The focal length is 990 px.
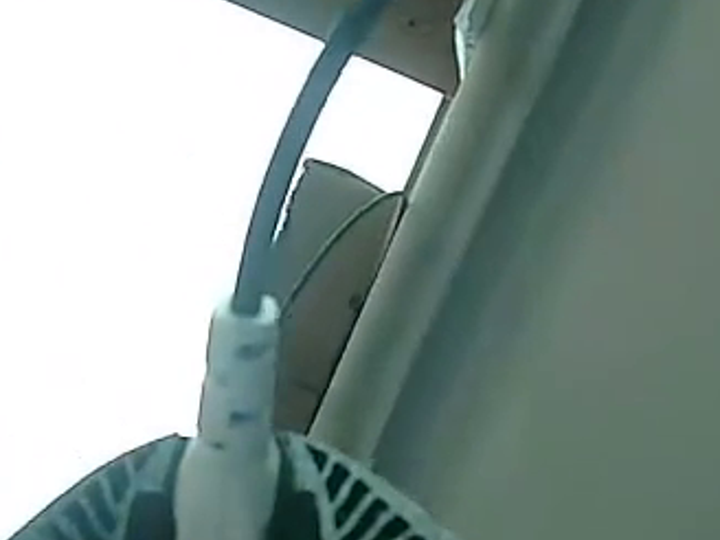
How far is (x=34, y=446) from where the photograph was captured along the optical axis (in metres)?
0.683

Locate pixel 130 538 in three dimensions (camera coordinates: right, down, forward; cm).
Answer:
(-2.5, 2.9, 10.7)

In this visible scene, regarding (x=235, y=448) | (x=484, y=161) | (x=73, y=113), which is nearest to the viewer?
(x=235, y=448)

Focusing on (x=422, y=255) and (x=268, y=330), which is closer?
(x=268, y=330)

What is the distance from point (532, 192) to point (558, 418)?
0.363ft

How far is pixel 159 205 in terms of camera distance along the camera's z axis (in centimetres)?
61.2

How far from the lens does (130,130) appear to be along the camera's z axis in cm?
59.4

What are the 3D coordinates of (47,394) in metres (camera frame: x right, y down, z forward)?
(-0.213, 0.085, 0.667)

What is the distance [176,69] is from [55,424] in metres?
0.266

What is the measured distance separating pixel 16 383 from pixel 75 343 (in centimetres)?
5.4

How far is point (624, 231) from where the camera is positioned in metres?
0.433

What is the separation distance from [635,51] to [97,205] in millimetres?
346

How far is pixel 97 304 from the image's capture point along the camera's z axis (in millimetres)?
640

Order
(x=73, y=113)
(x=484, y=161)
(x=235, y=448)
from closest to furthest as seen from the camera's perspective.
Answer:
(x=235, y=448), (x=484, y=161), (x=73, y=113)

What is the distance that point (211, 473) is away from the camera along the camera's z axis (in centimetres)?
11.5

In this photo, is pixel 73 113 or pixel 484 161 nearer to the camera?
pixel 484 161

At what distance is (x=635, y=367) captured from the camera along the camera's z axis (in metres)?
0.446

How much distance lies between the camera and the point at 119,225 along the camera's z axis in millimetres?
618

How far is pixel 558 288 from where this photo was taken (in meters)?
0.440

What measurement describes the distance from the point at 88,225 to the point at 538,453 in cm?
31.8

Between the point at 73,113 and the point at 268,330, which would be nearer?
the point at 268,330

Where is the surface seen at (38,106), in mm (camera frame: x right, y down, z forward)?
(-193, -98, 590)

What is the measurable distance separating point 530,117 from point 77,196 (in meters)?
0.326
